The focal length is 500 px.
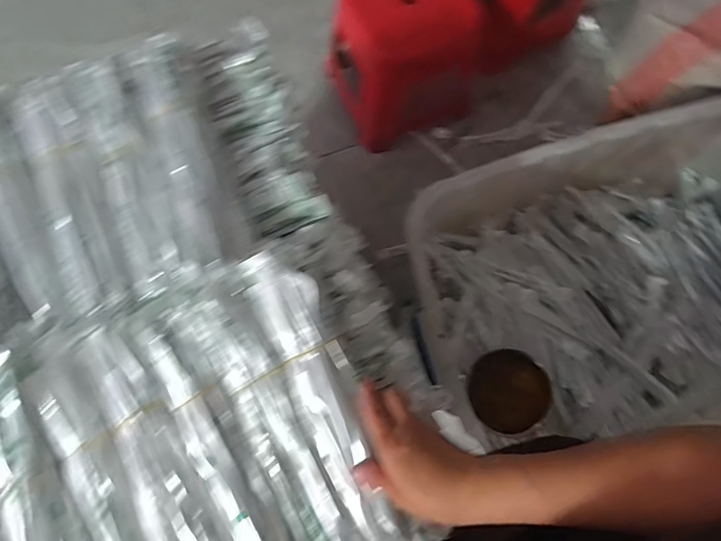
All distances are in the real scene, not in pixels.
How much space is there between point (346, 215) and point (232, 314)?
81.5 centimetres

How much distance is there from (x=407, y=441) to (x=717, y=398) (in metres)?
0.752

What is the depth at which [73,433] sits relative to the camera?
1.420 feet

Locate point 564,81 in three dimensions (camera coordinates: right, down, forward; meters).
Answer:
(0.549, -0.508, 1.339)

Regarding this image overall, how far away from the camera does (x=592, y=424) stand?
0.829 metres

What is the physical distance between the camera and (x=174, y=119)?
19.67 inches

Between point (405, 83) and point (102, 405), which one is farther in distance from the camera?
point (405, 83)

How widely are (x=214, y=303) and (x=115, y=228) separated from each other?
13.3cm

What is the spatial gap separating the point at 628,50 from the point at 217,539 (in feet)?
4.592

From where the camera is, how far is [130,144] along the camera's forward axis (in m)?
0.502

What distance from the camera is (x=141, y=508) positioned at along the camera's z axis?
417mm

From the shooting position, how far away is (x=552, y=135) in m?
1.277

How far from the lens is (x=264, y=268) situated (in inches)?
17.96

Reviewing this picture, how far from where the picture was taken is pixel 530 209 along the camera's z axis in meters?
1.014

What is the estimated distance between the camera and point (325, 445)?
428mm

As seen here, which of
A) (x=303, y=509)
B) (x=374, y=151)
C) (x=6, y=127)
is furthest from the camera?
(x=374, y=151)

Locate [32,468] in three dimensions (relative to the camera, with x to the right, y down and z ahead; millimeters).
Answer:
(-279, 169, 424)

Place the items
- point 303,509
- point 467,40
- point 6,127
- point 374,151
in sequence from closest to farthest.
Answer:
point 303,509 → point 6,127 → point 467,40 → point 374,151

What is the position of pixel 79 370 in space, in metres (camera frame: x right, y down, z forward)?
(-0.247, 0.088, 0.437)

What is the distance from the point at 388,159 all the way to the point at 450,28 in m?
0.327

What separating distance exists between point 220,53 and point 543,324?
0.649 m

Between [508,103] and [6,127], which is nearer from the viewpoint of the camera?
[6,127]
